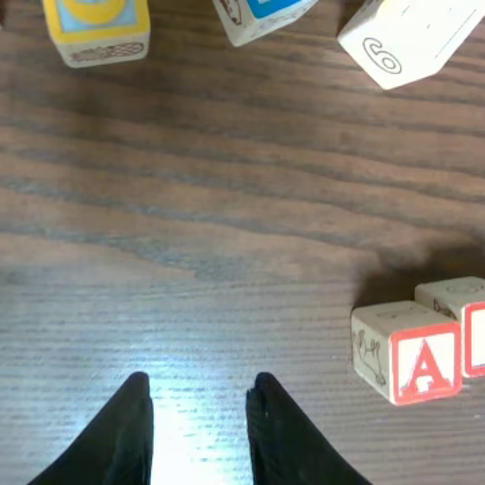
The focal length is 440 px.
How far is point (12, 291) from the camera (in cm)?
16.6
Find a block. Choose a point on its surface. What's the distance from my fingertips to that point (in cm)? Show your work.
Where the fingertips would meet: pixel (192, 397), depth ≈ 9.5 cm
Block: pixel (404, 336), depth ≈ 16.0 cm
Ahead = object depth − fingertip depth = 16.0 − 9.5 = 6.5 cm
Right of the fingertips ≈ 7.7 cm
Down from the fingertips ≈ 0.0 cm
Distance = √(ahead² + right² + down²) = √(6.5² + 7.7² + 0.0²) = 10.1 cm
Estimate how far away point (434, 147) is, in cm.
18.2
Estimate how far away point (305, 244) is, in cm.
18.0
